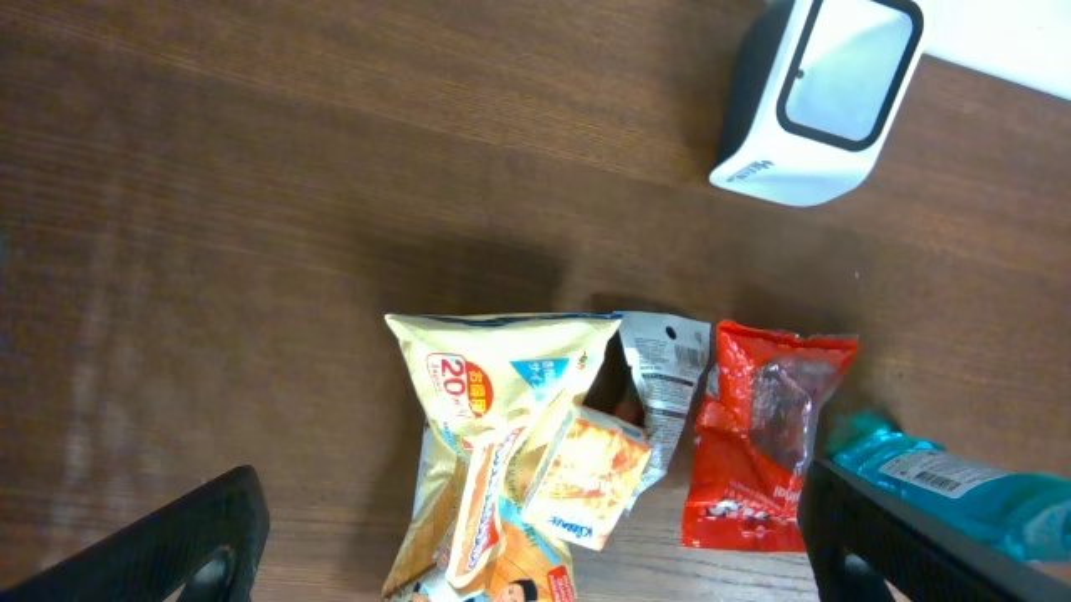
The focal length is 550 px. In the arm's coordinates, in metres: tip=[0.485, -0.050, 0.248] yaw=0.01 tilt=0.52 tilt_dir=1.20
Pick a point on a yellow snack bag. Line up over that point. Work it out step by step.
Yellow snack bag: pixel (586, 484)
Where the gripper would land: (458, 377)
Offset right in the image ~ 0.075 m
Offset up in the image ~ -0.065 m
Image right, in the arm's axes = (cos(yaw), sin(yaw)) = (cos(0.01), sin(0.01)) = (1.000, 0.010)
Image up, in the arm's axes = (-sin(yaw), cos(yaw)) = (-0.010, 1.000)
Move = offset right * image right + offset up * image up = 0.075 * (1.000, 0.010) + (-0.065) * (-0.010, 1.000) = (0.076, -0.064) m
Goal = tip + move = (0.485, -0.050) + (0.076, -0.064) = (0.561, -0.114) m
Distance to move = sqrt(0.076**2 + (-0.064)**2) = 0.099 m
Lined up before the move (within 0.02 m)? 0.099 >= 0.02, so no
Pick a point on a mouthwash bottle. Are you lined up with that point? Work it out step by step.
Mouthwash bottle: pixel (1006, 507)
Where the gripper would land: (458, 377)
Offset right in the image ~ 0.289 m
Offset up in the image ~ -0.070 m
Image right, in the arm's axes = (cos(yaw), sin(yaw)) = (cos(0.01), sin(0.01)) = (1.000, 0.010)
Image up, in the arm's axes = (-sin(yaw), cos(yaw)) = (-0.010, 1.000)
Move = offset right * image right + offset up * image up = 0.289 * (1.000, 0.010) + (-0.070) * (-0.010, 1.000) = (0.290, -0.067) m
Goal = tip + move = (0.485, -0.050) + (0.290, -0.067) = (0.775, -0.117) m
Distance to move = sqrt(0.290**2 + (-0.067)**2) = 0.298 m
Lined up (within 0.02 m)? 0.298 >= 0.02, so no
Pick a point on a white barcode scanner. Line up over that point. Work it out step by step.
White barcode scanner: pixel (827, 59)
Where the gripper would land: (458, 377)
Offset right in the image ~ 0.212 m
Offset up in the image ~ 0.183 m
Image right, in the arm's axes = (cos(yaw), sin(yaw)) = (cos(0.01), sin(0.01)) = (1.000, 0.010)
Image up, in the arm's axes = (-sin(yaw), cos(yaw)) = (-0.010, 1.000)
Move = offset right * image right + offset up * image up = 0.212 * (1.000, 0.010) + 0.183 * (-0.010, 1.000) = (0.210, 0.185) m
Goal = tip + move = (0.485, -0.050) + (0.210, 0.185) = (0.695, 0.135) m
Distance to move = sqrt(0.210**2 + 0.185**2) = 0.280 m
Lined up before the move (within 0.02 m)? 0.280 >= 0.02, so no
